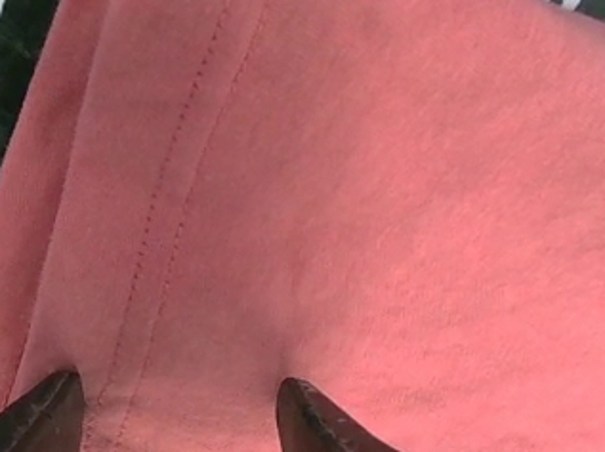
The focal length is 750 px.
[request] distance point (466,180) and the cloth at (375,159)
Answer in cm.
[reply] about 2 centimetres
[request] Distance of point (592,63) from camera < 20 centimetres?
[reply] yes
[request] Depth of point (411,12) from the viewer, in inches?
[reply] about 5 inches
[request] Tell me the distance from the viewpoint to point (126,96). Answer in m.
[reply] about 0.13 metres
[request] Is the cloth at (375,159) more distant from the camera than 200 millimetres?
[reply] no
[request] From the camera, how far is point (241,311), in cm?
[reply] about 14 centimetres
